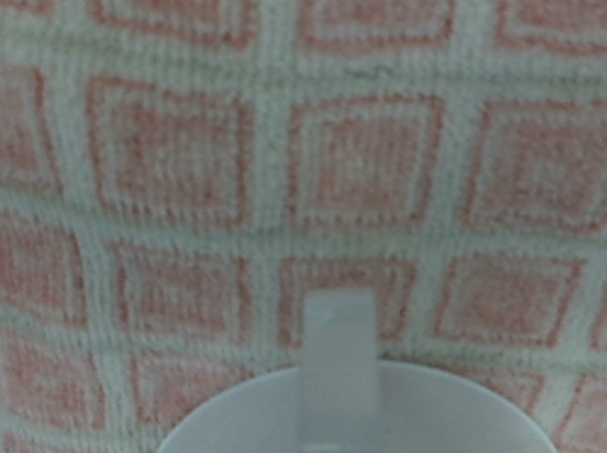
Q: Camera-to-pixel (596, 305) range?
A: approx. 102 mm
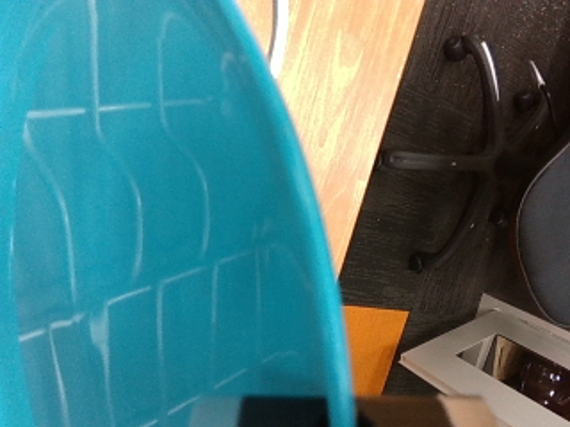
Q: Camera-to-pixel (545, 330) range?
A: approx. 1700 mm
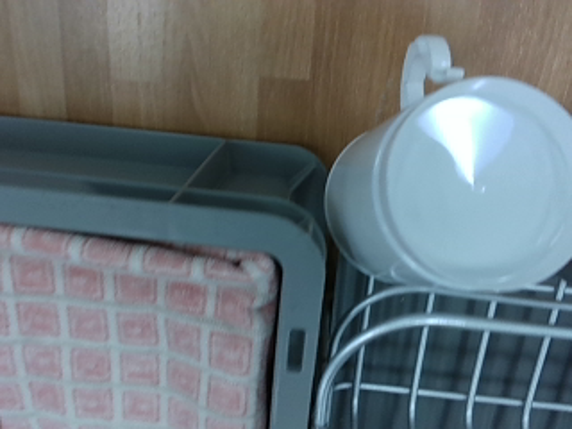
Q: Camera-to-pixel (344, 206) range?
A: approx. 209 mm
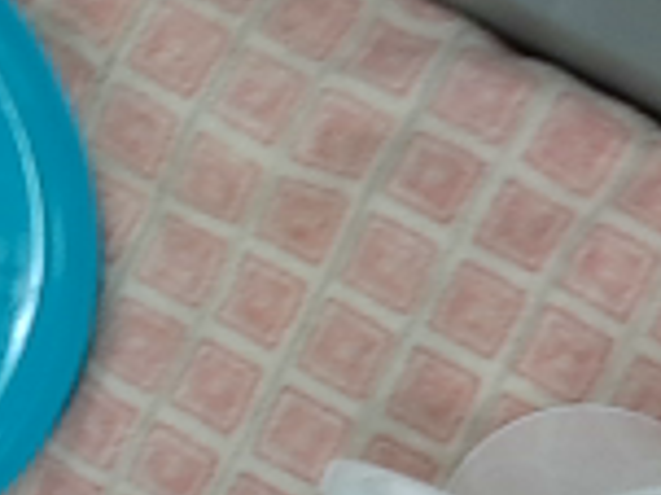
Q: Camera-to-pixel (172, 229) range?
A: approx. 302 mm
